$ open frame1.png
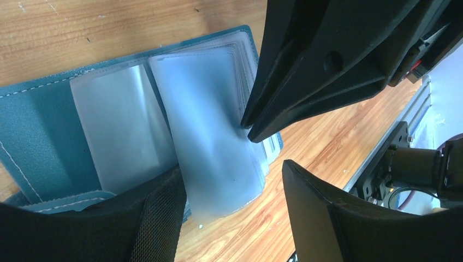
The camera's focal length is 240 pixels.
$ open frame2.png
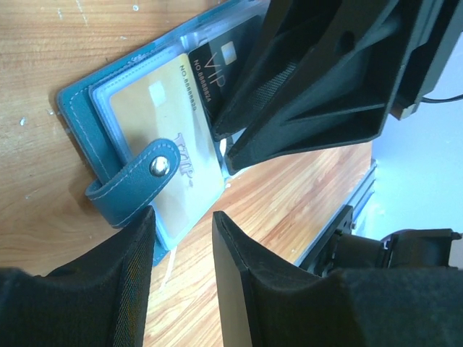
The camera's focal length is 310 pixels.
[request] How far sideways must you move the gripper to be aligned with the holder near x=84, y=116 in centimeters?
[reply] 4.1 cm to the left.
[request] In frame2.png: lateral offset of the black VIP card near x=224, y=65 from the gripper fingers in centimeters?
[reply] 2.1 cm to the right.
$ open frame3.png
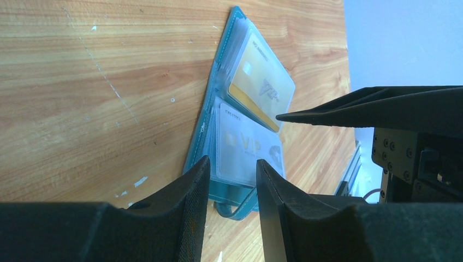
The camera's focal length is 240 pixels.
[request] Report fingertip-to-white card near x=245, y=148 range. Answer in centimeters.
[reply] 3.9 cm.
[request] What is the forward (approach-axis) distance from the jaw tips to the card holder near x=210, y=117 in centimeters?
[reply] 3.4 cm.
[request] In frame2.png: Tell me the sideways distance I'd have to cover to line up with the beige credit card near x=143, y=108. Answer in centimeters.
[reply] 1.9 cm to the left.
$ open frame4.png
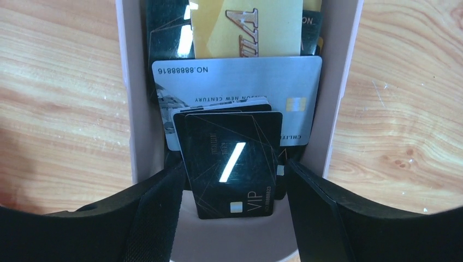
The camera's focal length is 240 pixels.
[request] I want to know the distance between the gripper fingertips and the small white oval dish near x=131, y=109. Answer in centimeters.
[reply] 6.9 cm.
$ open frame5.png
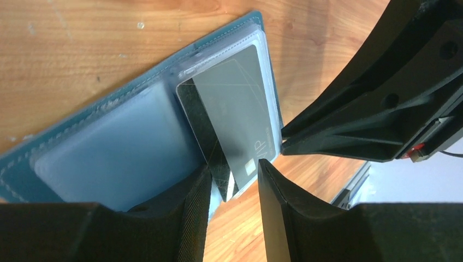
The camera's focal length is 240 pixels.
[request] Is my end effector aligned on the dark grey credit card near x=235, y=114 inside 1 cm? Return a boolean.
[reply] False
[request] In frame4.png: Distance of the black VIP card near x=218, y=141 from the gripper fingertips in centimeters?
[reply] 2.3 cm.
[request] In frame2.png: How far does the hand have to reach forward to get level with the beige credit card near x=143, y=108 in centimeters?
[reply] 3.4 cm.
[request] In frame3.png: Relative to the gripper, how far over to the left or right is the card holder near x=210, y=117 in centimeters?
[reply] 1.8 cm to the left.
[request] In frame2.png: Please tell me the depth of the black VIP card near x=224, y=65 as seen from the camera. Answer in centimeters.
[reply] 17.9 cm.
